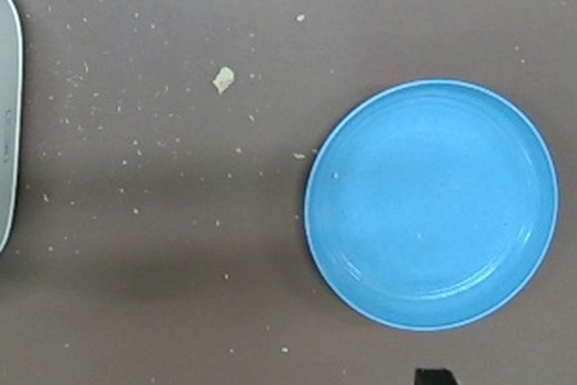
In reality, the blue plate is 20 cm wide.
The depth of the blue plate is 57 cm.
